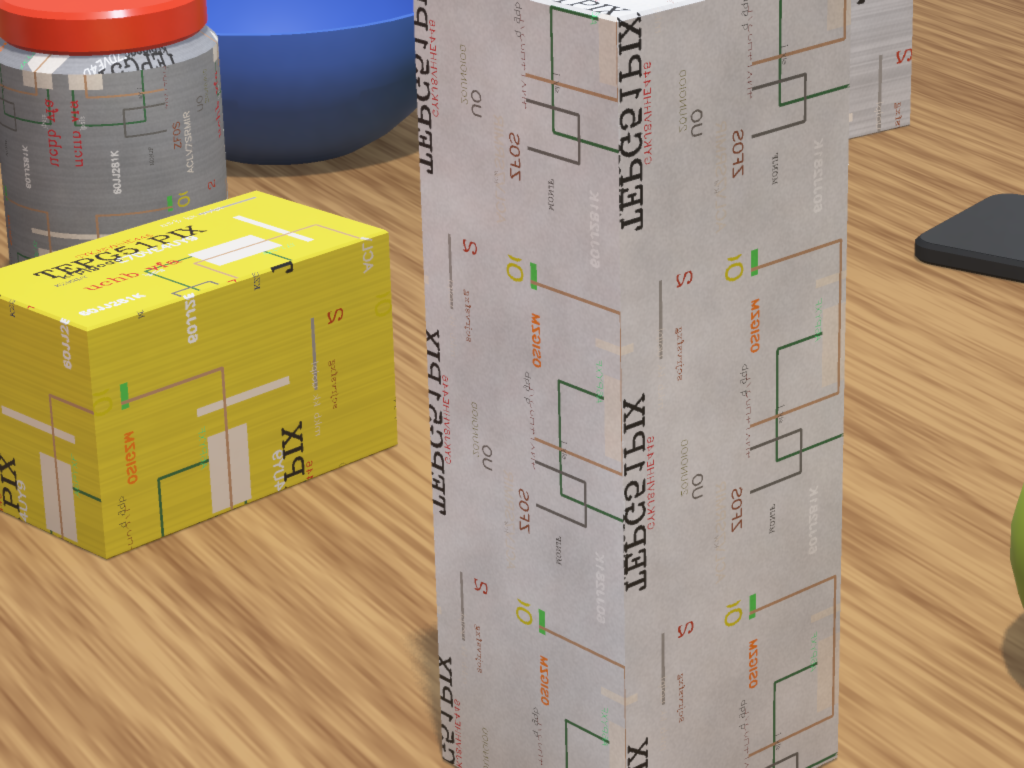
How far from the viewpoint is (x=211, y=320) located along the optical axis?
0.84 m

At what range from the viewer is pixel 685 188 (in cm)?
62.8

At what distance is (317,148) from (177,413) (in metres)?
0.35

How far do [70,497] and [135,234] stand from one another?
9.3 centimetres

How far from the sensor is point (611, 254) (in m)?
0.62

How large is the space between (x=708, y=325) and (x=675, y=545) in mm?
52

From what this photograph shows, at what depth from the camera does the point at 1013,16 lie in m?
1.40

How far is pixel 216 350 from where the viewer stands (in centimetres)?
84.9

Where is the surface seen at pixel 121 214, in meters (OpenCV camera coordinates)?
(-0.133, -0.058, 0.987)

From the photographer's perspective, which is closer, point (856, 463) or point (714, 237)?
point (714, 237)

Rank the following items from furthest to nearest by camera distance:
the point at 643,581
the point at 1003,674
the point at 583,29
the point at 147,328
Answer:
the point at 147,328, the point at 1003,674, the point at 643,581, the point at 583,29

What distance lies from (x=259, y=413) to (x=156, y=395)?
4.1cm

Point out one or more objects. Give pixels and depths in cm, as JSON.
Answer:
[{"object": "box", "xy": [191, 368], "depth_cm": 84.4}]

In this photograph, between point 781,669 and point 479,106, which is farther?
point 781,669

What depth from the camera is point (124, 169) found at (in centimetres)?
98.2

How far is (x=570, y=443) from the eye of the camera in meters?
0.65

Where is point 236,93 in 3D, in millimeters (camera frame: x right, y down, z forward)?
(-109, -115, 1148)

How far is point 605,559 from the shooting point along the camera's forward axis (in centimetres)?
65.2
